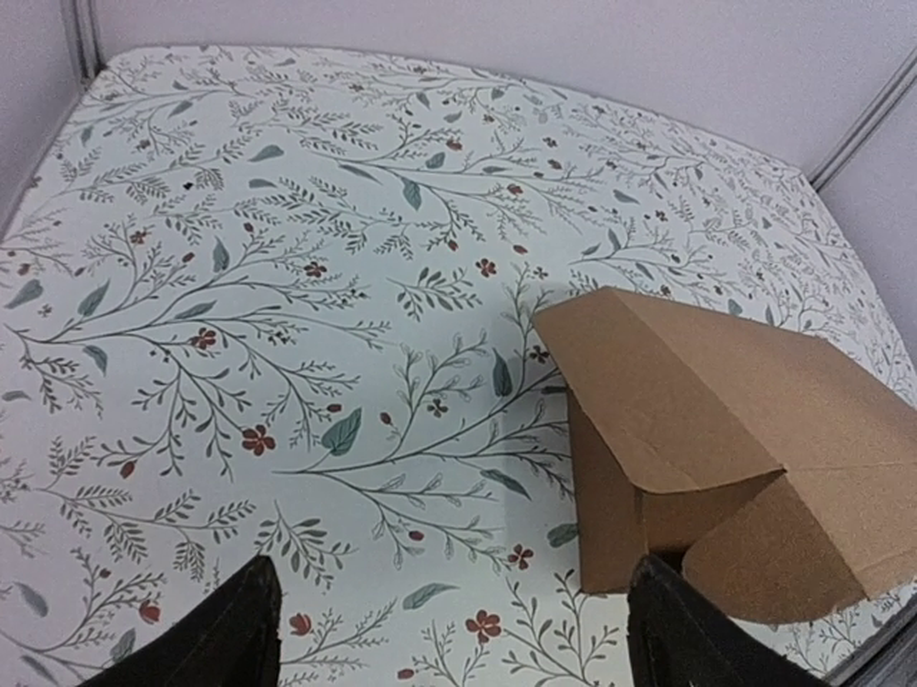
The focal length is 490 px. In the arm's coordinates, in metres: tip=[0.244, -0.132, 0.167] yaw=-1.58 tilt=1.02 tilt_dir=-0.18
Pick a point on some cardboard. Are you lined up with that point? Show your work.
Cardboard: pixel (737, 447)
Spot straight below the gripper: (368, 598)
Error right in the image ~ 0.131 m
Error up in the image ~ 0.050 m
Image right, in the arm's axes = (cos(yaw), sin(yaw)) = (cos(-1.58), sin(-1.58)) = (-0.009, -1.000)
Image up, in the arm's axes = (-sin(yaw), cos(yaw)) = (1.000, -0.009)
Move = error right * image right + error up * image up = 0.131 * (-0.009, -1.000) + 0.050 * (1.000, -0.009) = (0.049, -0.131) m
Goal = tip + move = (0.244, -0.132) + (0.049, -0.131) = (0.293, -0.263) m
Distance to move = sqrt(0.049**2 + (-0.131)**2) = 0.140 m
Lined up (within 0.02 m)? 0.140 >= 0.02, so no
